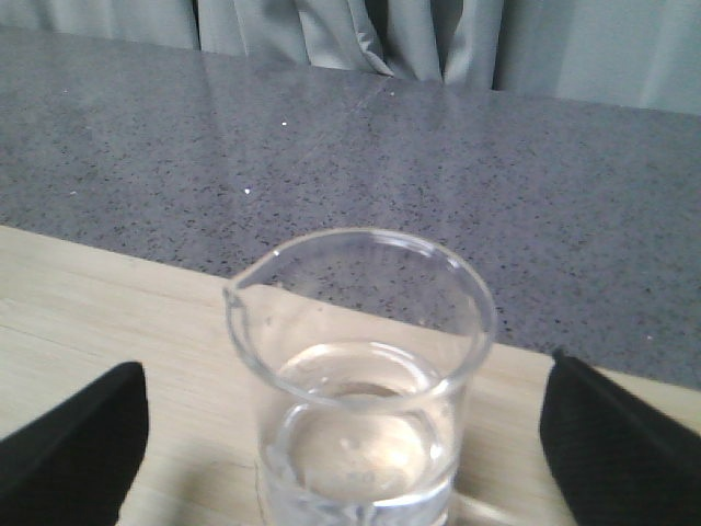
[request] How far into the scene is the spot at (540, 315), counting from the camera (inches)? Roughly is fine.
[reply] Approx. 8 in.
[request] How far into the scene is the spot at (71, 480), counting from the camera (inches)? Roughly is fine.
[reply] Approx. 3 in.
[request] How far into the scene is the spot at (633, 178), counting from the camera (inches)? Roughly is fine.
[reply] Approx. 12 in.
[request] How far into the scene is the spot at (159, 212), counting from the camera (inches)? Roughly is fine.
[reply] Approx. 11 in.
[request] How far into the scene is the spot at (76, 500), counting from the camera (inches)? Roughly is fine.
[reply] Approx. 3 in.
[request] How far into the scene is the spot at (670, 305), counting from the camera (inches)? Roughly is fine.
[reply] Approx. 9 in.
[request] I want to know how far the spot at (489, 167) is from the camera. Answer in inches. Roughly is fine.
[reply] Approx. 13 in.
